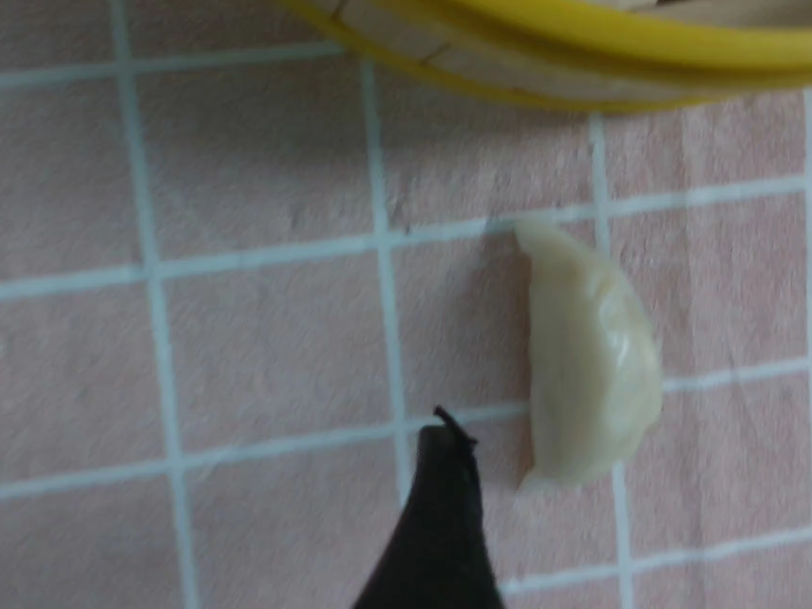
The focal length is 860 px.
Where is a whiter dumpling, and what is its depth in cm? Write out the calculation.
Location: (593, 349)
Endpoints: (587, 247), (595, 477)
Size in the image = √((595 - 587)² + (477 - 247)²) = 230 px
Actual size ≈ 5.3 cm
Distance from the camera = focal length · actual size / size in the image = 860 · 5.3 / 230 = 19.8 cm
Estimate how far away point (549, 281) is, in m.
0.19
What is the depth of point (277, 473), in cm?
19.0
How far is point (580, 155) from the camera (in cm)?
19.3
